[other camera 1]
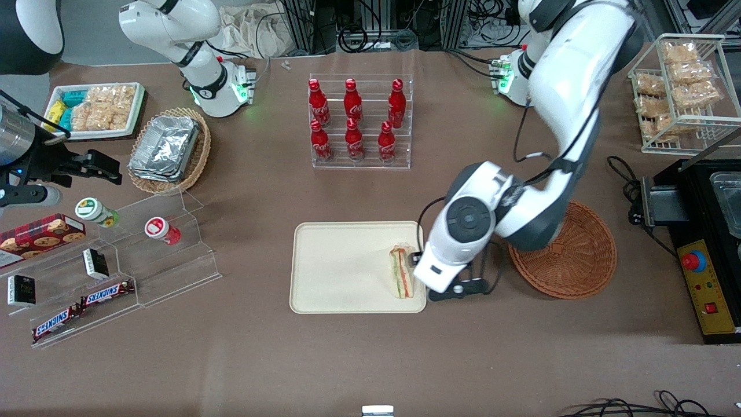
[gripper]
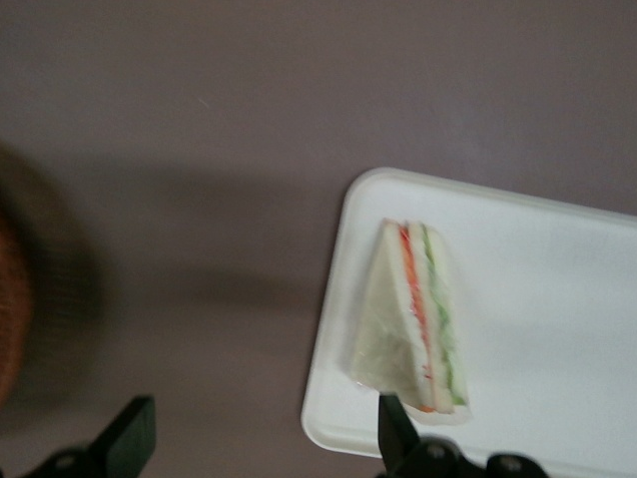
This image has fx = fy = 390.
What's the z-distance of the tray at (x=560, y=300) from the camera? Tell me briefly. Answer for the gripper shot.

Close to 34.5 cm.

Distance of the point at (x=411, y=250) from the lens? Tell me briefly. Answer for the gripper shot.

32.8 cm from the camera.

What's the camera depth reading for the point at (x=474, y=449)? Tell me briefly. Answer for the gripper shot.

I'd say 37.0 cm.

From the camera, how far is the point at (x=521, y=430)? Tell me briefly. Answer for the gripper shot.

It's 36.7 cm away.

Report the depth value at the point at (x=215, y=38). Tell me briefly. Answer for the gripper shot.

About 30.8 cm.

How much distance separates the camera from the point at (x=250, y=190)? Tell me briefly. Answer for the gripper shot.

Looks like 32.8 cm.

